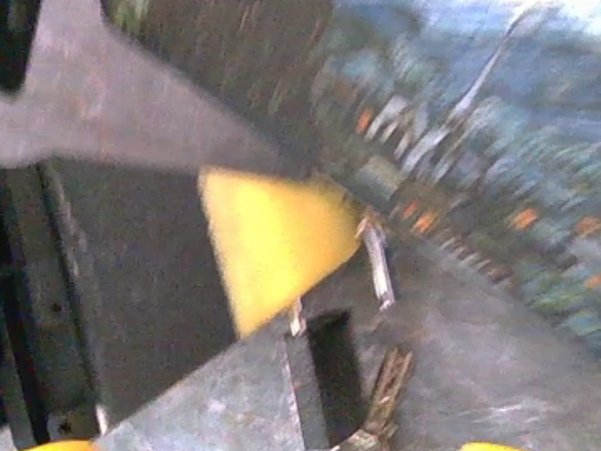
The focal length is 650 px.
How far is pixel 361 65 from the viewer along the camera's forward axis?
13.4 cm

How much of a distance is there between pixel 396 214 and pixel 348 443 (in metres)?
0.093

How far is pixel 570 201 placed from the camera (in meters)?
0.112

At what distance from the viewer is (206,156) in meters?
0.231

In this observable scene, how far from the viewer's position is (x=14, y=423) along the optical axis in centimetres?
13.5

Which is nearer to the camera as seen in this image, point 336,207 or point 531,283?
point 531,283

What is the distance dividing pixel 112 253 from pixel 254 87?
4.8 centimetres

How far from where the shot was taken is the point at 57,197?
0.429 ft

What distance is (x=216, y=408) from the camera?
0.693 ft

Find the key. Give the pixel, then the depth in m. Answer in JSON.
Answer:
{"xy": [368, 446], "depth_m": 0.190}

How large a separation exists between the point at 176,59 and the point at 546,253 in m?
0.096

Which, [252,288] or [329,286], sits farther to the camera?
[329,286]

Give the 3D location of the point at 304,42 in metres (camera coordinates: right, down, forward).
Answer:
(0.001, -0.039, 0.141)

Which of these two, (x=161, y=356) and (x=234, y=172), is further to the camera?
(x=234, y=172)

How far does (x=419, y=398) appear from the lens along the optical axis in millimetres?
188

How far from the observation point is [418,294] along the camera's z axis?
194 millimetres

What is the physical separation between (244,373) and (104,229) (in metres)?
0.095

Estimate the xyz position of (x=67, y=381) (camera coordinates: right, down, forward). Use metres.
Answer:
(-0.050, 0.034, 0.138)

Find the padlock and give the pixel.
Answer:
(324, 378)
